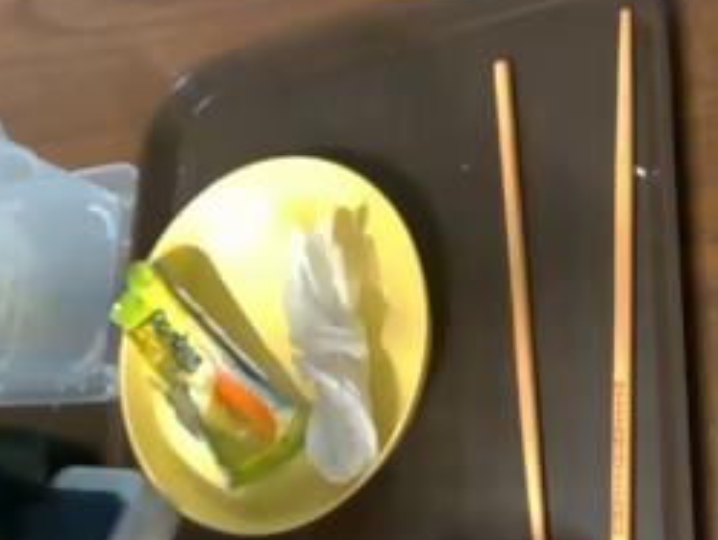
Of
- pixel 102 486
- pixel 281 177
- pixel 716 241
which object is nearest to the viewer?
pixel 102 486

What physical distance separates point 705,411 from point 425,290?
133 millimetres

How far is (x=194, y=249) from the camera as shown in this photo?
1.653ft

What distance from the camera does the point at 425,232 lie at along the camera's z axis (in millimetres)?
445

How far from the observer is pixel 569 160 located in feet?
1.35

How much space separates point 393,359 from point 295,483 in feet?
0.25

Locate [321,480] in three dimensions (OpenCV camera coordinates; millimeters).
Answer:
(-17, 98, 433)

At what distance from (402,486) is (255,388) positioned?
89mm

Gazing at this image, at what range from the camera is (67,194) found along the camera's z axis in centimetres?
52.8

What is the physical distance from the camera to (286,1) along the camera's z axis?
21.03 inches

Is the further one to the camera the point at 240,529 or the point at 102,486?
the point at 240,529

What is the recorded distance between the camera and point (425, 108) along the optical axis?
1.515 ft

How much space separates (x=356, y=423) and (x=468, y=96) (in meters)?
0.16

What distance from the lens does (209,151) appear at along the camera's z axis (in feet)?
1.75

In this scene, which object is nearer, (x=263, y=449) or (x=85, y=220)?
(x=263, y=449)

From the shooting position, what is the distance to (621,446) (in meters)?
0.37

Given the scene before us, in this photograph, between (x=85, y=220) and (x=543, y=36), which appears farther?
(x=85, y=220)

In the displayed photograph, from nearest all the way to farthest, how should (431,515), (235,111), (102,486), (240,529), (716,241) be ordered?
(102,486) < (716,241) < (431,515) < (240,529) < (235,111)

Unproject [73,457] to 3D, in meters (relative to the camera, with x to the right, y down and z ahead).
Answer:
(-0.159, 0.106, 0.531)

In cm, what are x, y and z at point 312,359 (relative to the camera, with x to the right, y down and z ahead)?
(-2.0, 4.0, 42.0)

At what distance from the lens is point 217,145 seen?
0.53m

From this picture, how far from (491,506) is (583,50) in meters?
0.21

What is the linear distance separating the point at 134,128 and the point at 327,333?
225mm
